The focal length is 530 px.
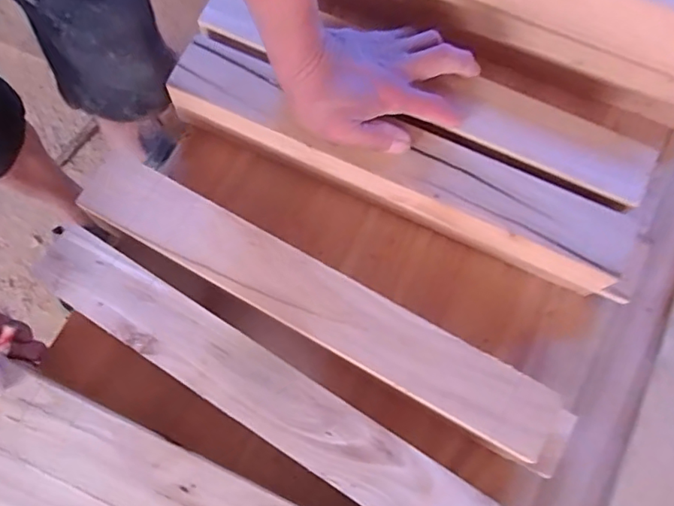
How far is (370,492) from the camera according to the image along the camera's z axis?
0.391 meters

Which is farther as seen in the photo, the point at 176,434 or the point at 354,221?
the point at 354,221

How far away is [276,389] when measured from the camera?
1.343ft

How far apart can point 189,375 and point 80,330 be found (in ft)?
0.449

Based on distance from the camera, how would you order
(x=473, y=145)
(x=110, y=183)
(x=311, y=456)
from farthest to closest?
(x=473, y=145) > (x=110, y=183) > (x=311, y=456)

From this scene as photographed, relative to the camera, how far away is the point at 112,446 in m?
0.386

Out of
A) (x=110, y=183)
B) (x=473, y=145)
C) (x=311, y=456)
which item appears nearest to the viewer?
(x=311, y=456)

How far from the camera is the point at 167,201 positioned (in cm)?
45.4

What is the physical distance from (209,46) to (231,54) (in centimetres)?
2.1

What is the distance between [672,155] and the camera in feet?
1.932

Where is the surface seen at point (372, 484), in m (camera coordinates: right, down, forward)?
(0.027, 0.179, 0.392)

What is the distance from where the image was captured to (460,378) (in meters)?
0.423

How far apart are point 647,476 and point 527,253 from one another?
0.221 metres

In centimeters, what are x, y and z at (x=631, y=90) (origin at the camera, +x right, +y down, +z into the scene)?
(29.4, -15.9, 56.7)

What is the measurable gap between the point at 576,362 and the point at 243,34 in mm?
435

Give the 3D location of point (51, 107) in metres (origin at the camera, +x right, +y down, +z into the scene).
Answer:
(-0.667, -0.333, 1.233)

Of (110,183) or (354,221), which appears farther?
(354,221)

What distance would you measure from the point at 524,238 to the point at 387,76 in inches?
7.19

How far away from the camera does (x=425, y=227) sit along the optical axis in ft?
1.731

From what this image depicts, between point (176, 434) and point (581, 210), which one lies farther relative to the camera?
point (581, 210)

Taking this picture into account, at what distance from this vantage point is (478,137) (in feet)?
1.637

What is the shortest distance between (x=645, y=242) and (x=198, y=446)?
1.511 ft

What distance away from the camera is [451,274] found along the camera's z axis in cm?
52.2
